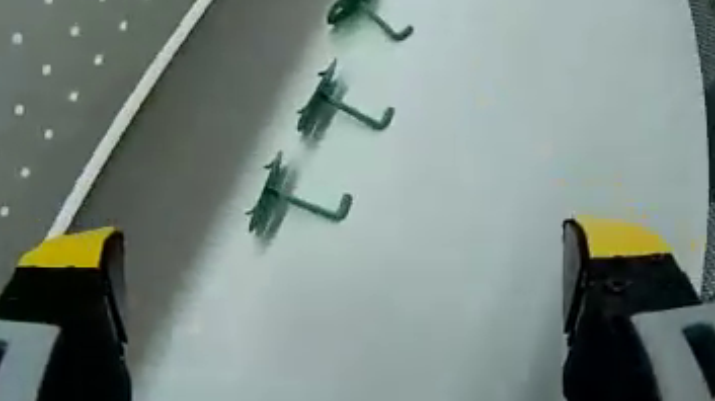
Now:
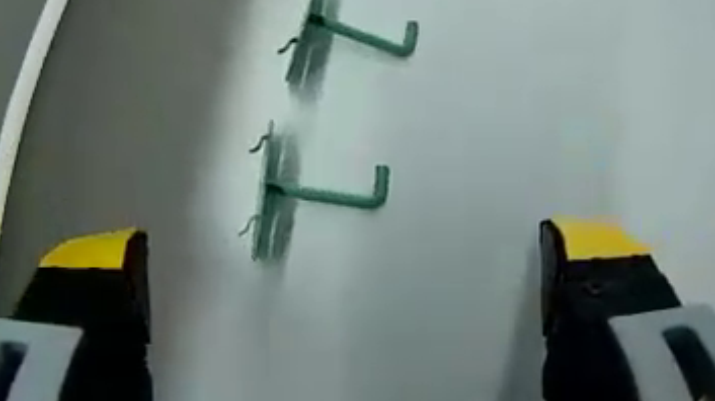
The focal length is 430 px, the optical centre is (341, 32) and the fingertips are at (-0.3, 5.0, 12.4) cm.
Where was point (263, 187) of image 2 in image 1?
[264, 189]
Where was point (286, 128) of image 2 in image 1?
[291, 162]
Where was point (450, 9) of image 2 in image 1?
[424, 102]
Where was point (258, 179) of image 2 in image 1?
[263, 184]
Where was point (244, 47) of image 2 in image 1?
[272, 122]
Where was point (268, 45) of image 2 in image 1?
[292, 111]
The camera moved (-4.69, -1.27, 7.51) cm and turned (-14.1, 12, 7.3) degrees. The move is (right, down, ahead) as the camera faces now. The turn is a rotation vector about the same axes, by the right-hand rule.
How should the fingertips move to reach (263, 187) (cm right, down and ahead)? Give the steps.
Match in image 1: (264, 189)
Lens distortion: too large to triangulate
Depth ≈ 13.1 cm
Right of the camera ≈ -2.5 cm
Down from the camera ≈ 5.0 cm
Offset = (right, down, depth) − fingertips = (-2.5, 5.0, 13.1) − (-0.3, 5.0, 12.4) = (-2.2, 0.0, 0.7) cm
Would the fingertips close on that exact spot? maybe
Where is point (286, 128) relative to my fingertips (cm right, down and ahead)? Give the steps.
Match in image 1: (291, 162)
Lens distortion: small
With the camera's turn undone = (291, 162) rotated by (14.1, -12, -7.3) degrees = (211, 66)
Shift in x = 211 − 286 = -75 px
Pixels from centre = 211 − 341 = -130 px
Depth = (focal length × move right − pixels from centre × move ahead) / shift = (430 × (-4.69) − (-130) × 7.51) / (-75) = (-2016.7 − (-976.3)) / (-75) = -1040.4 / (-75) = 13.9 cm
Right of the camera = (x − centre x) × depth / focal length = (286 − 341) × 13.9 / 430 = -1.8 cm
Down from the camera = (y − centre y) × depth / focal length = (128 − 32) × 13.9 / 430 = 3.1 cm
Offset = (right, down, depth) − fingertips = (-1.8, 3.1, 13.9) − (-0.3, 5.0, 12.4) = (-1.5, -1.9, 1.5) cm
Would the fingertips close on that exact spot? no
